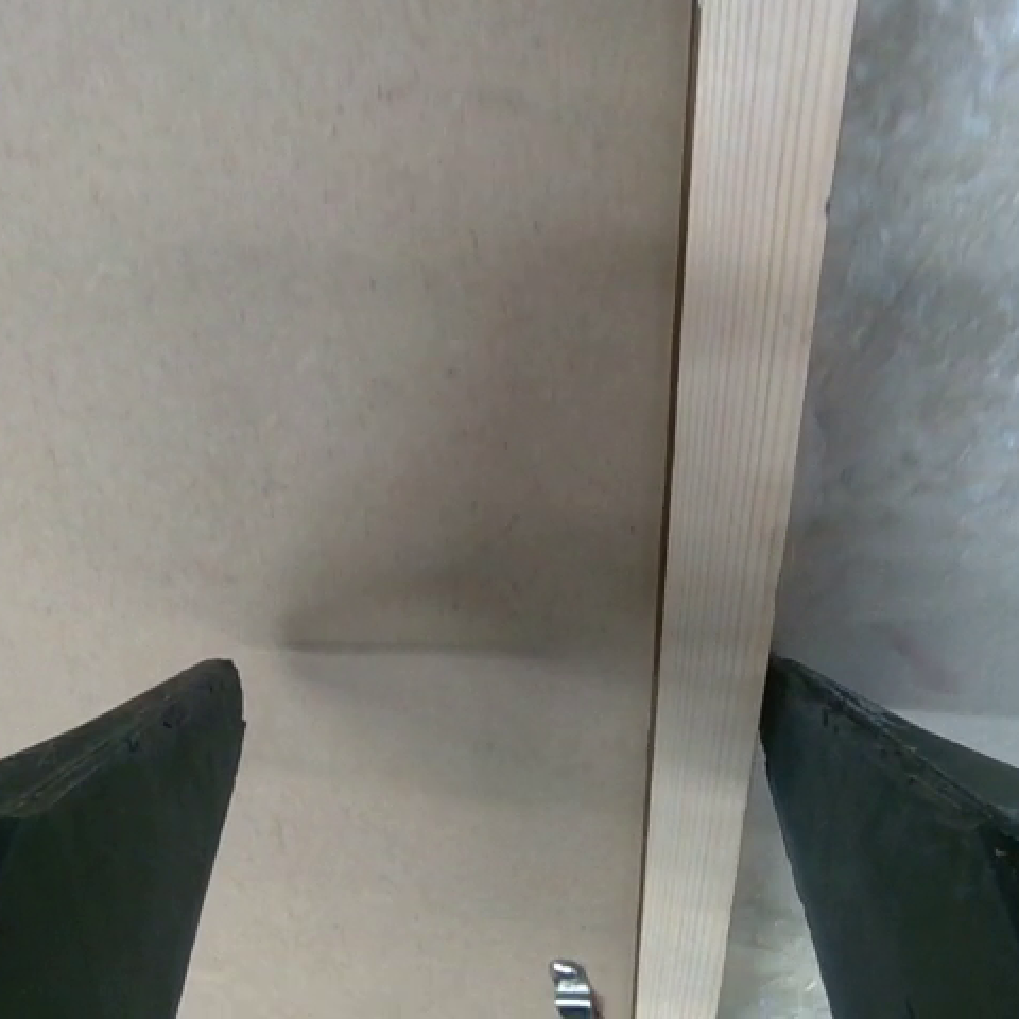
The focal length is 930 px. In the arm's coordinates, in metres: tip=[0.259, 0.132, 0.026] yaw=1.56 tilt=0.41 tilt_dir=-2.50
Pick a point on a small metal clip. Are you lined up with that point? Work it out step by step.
Small metal clip: pixel (572, 975)
Spot straight below the gripper: (521, 636)
Error right in the image ≈ 0.012 m
Error up in the image ≈ -0.092 m
Image right, in the arm's axes = (cos(yaw), sin(yaw)) = (cos(1.56), sin(1.56)) = (0.011, 1.000)
Image up, in the arm's axes = (-sin(yaw), cos(yaw)) = (-1.000, 0.011)
Move = error right × image right + error up × image up = 0.012 × (0.011, 1.000) + (-0.092) × (-1.000, 0.011) = (0.092, 0.011) m
Target = tip + move = (0.259, 0.132) + (0.092, 0.011) = (0.351, 0.143) m
Length of the move = √(0.092² + 0.011²) = 0.093 m
Lined up (within 0.02 m)? 0.093 ≥ 0.02, so no
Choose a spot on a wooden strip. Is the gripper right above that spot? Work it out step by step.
Wooden strip: pixel (773, 52)
Spot straight below the gripper: (521, 636)
Error right in the image ≈ 0.031 m
Error up in the image ≈ 0.091 m
Image right, in the arm's axes = (cos(yaw), sin(yaw)) = (cos(1.56), sin(1.56)) = (0.011, 1.000)
Image up, in the arm's axes = (-sin(yaw), cos(yaw)) = (-1.000, 0.011)
Move = error right × image right + error up × image up = 0.031 × (0.011, 1.000) + 0.091 × (-1.000, 0.011) = (-0.091, 0.032) m
Target = tip + move = (0.259, 0.132) + (-0.091, 0.032) = (0.168, 0.164) m
Length of the move = √((-0.091)² + 0.032²) = 0.096 m
Lined up (within 0.02 m)? 0.096 ≥ 0.02, so no
